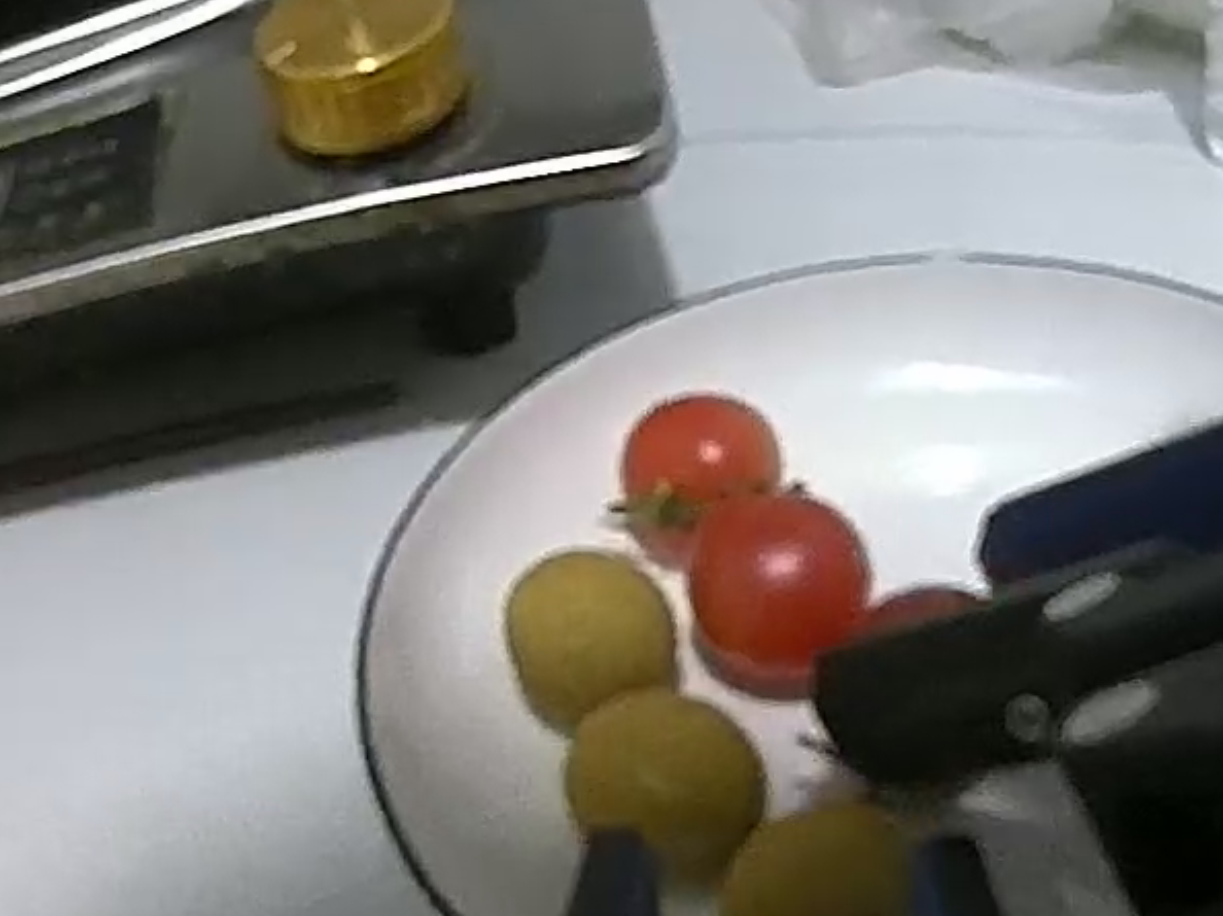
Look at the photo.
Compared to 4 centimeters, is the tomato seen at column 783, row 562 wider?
No
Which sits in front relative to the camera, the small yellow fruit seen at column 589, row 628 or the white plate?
The small yellow fruit
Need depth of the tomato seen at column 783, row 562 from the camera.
About 18.0 centimeters
